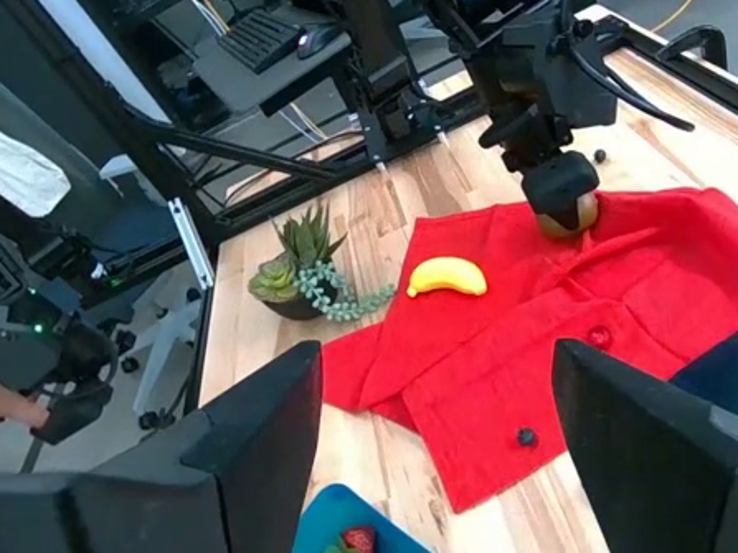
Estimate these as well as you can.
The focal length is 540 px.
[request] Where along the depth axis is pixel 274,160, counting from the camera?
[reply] Roughly 844 mm
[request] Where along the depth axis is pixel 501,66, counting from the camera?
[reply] Roughly 460 mm
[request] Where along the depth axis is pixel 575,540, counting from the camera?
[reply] Roughly 380 mm
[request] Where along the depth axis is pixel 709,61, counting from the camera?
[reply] Roughly 672 mm
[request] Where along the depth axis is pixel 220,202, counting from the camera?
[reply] Roughly 962 mm
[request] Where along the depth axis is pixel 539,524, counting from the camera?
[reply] Roughly 399 mm
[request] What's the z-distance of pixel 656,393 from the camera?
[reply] Roughly 76 mm
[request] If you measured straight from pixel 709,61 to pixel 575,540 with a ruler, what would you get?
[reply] Roughly 631 mm
